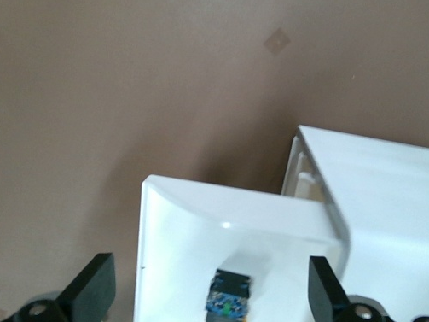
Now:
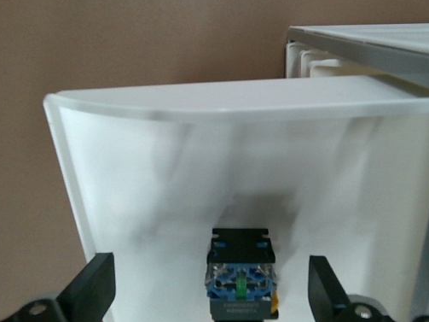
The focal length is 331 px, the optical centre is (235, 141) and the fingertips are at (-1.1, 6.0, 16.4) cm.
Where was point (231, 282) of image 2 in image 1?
[221, 304]
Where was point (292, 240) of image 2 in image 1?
[263, 286]
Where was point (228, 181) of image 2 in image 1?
[233, 245]
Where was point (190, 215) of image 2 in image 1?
[205, 258]
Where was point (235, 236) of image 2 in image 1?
[229, 277]
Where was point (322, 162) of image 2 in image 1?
[288, 248]
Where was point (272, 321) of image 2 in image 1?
out of view
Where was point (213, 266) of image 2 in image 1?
[213, 292]
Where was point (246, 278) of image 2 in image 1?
[231, 304]
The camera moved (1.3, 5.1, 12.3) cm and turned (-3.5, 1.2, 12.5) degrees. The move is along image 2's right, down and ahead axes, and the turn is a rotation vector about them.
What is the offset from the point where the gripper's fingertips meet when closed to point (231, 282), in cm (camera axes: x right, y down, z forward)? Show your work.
Same point in image 1: (221, 304)
Lens distortion: small
Without the rotation = (221, 304) rotated by (3.5, -1.2, -12.5) degrees = (247, 280)
Disparity in x = 247 − 231 = 16 px
Pixels from centre = 247 − 235 = 12 px
Depth = (focal length × move right − pixels from centre × move ahead) ÷ disparity = (331 × 1.3 − 12 × 12.3) ÷ 16 = (430.3 − 147.6) ÷ 16 = 282.7 ÷ 16 = 17.7 cm
Right of the camera = (x − centre x) × depth ÷ focal length = (231 − 235) × 17.7 ÷ 331 = -0.2 cm
Down from the camera = (y − centre y) × depth ÷ focal length = (282 − 141) × 17.7 ÷ 331 = 7.5 cm
Offset = (right, down, depth) − fingertips = (-0.2, 7.5, 17.7) − (-1.1, 6.0, 16.4) = (0.9, 1.5, 1.3) cm
Between the fingers? maybe
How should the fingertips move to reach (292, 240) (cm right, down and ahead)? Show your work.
Same point in image 1: (263, 286)
Lens distortion: small, but there's too little parallax to triangulate reliably
Depth ≈ 18.8 cm
Right of the camera = (x − centre x) × depth ÷ focal length = (292 − 235) × 18.8 ÷ 331 = 3.2 cm
Down from the camera = (y − centre y) × depth ÷ focal length = (240 − 141) × 18.8 ÷ 331 = 5.6 cm
Offset = (right, down, depth) − fingertips = (3.2, 5.6, 18.8) − (-1.1, 6.0, 16.4) = (4.3, -0.4, 2.4) cm
Between the fingers? no
